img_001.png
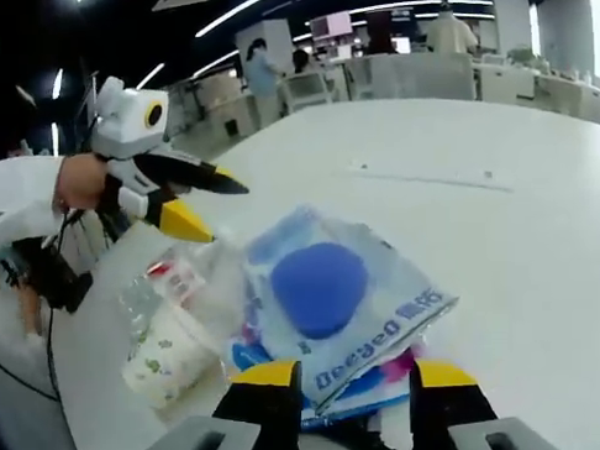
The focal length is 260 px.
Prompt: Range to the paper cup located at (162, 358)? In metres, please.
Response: 0.160

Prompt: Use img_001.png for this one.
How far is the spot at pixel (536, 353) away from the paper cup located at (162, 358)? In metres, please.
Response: 0.278

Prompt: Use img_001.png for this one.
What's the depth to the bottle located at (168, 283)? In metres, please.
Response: 0.249

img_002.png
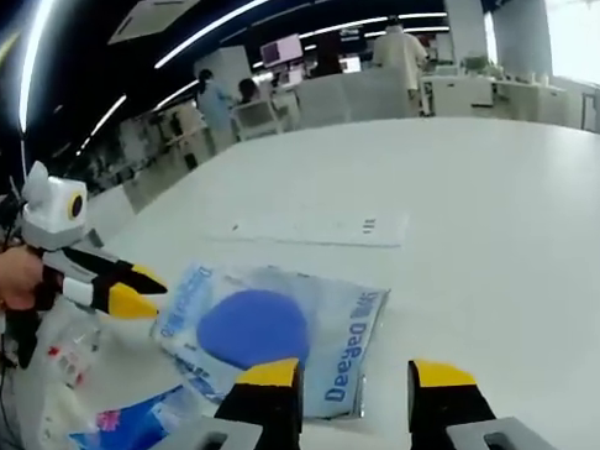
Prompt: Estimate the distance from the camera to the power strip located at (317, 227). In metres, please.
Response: 0.315

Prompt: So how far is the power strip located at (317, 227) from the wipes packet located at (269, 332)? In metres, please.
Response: 0.154

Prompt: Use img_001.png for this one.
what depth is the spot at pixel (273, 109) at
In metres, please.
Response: 3.383

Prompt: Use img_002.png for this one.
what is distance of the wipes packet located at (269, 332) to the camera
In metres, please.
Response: 0.190

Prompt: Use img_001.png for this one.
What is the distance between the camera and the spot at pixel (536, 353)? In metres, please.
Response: 0.110

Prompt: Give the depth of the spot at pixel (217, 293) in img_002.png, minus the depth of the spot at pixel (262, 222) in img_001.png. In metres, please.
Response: -0.116

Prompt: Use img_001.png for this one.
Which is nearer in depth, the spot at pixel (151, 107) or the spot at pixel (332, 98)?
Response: spot at pixel (151, 107)

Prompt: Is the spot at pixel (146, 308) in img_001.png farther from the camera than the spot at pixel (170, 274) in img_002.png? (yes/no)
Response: No.

